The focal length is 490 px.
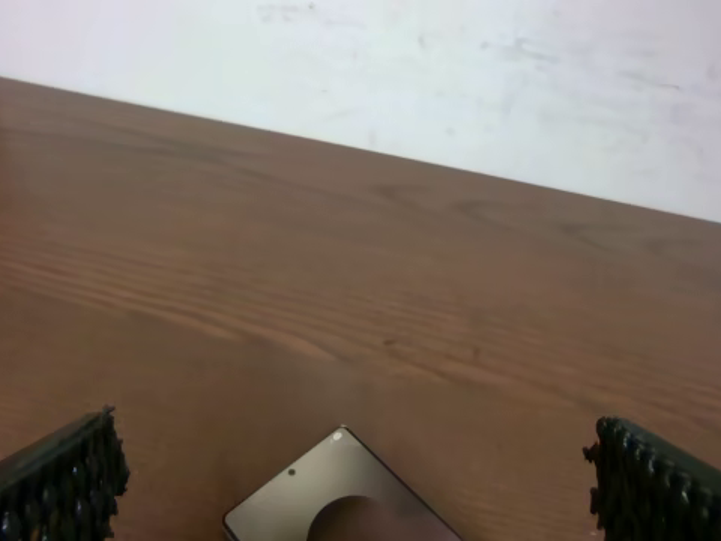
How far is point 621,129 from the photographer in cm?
55.7

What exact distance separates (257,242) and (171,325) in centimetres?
11.4

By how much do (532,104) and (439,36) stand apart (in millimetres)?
131

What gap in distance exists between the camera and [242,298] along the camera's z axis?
0.351m

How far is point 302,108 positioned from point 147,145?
7.17 inches

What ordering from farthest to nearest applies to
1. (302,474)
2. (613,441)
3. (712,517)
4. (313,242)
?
1. (313,242)
2. (302,474)
3. (613,441)
4. (712,517)

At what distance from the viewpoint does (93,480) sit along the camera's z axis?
0.086m

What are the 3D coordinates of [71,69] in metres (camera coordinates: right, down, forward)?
(-0.357, -0.248, 0.604)

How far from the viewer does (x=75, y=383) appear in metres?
0.272

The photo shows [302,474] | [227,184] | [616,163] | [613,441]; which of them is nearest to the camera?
[613,441]

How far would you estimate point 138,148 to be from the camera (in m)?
0.515

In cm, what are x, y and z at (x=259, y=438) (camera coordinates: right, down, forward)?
(-5.4, 9.0, 26.2)

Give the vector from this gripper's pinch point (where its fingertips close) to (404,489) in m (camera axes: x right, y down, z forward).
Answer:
(0.021, 0.074, 0.144)

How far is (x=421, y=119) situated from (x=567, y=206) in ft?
0.655

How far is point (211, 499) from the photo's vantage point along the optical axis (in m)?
0.232

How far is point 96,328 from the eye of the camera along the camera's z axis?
1.006 feet

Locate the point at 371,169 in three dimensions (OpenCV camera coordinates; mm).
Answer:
(13, -117, 564)

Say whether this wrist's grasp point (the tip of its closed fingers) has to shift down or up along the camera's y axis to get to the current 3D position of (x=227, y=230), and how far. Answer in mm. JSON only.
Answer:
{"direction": "up", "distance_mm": 68}

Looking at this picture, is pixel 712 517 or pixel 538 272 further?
pixel 538 272

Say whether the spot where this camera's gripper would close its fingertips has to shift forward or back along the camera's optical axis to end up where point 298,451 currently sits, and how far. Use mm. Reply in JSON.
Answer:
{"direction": "forward", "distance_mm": 165}

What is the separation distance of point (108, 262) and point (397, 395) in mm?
232

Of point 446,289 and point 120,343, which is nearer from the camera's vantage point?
point 120,343

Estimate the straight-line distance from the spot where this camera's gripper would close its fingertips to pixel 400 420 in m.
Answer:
0.199

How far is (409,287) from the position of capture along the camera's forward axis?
39.1 centimetres

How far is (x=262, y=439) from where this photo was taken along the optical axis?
0.262 meters

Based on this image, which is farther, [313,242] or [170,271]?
[313,242]

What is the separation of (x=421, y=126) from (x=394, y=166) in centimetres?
5.9
